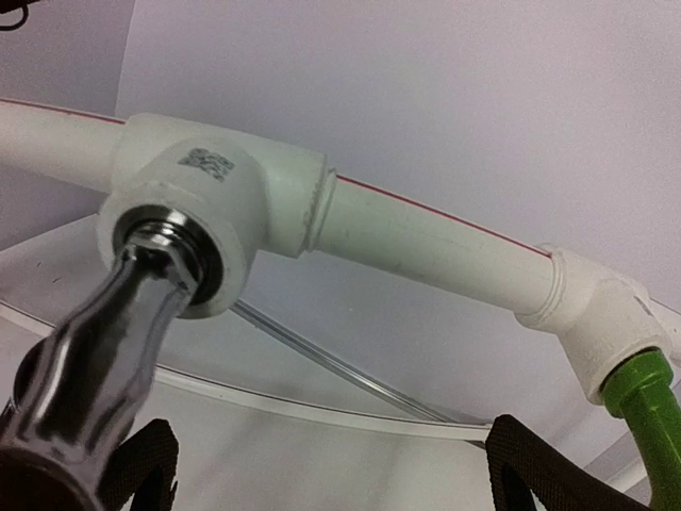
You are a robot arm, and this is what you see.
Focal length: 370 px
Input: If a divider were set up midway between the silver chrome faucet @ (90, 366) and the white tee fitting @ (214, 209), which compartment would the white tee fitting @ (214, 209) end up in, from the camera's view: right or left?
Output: Right
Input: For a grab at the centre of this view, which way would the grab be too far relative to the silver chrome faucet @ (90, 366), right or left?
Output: Right
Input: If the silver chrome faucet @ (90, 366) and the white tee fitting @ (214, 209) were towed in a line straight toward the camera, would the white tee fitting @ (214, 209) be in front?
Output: No
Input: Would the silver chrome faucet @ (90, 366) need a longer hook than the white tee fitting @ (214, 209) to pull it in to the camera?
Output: No
